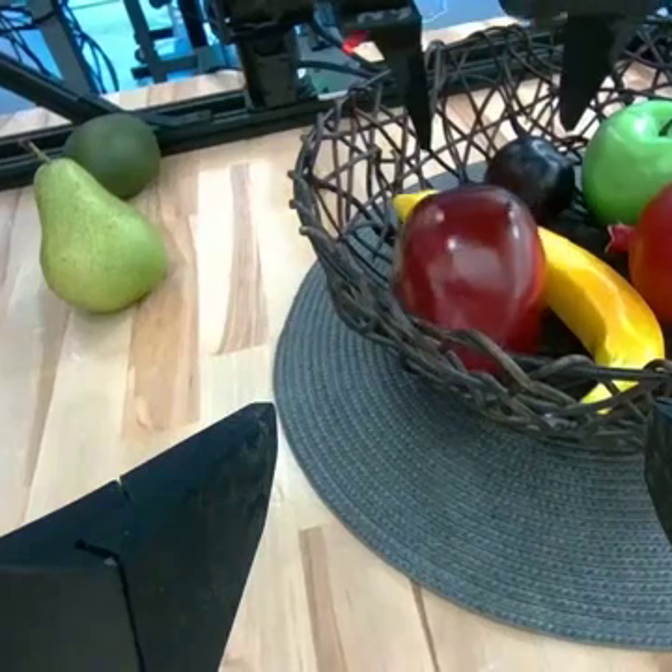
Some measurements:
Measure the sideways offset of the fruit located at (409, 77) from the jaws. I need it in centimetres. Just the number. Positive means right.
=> -1.3
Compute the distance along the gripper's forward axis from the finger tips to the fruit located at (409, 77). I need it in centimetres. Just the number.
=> 15.8
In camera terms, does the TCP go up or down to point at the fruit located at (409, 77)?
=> up
